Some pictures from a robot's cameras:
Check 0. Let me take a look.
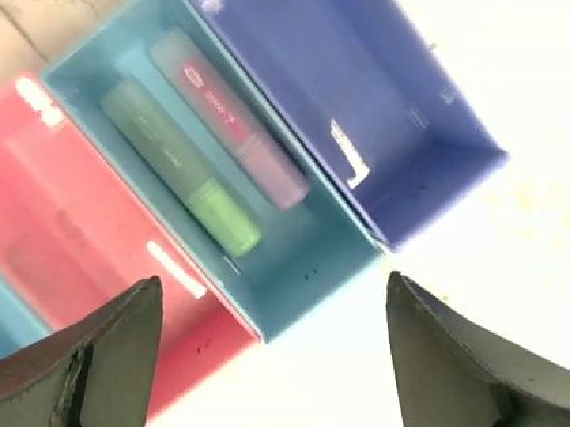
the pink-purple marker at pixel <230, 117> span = 12 cm
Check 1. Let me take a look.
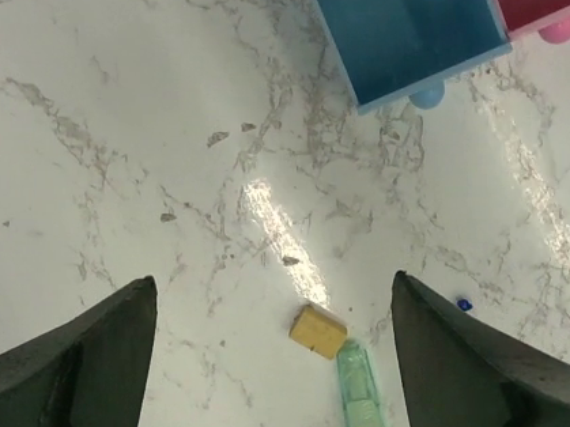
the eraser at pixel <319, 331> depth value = 34 cm
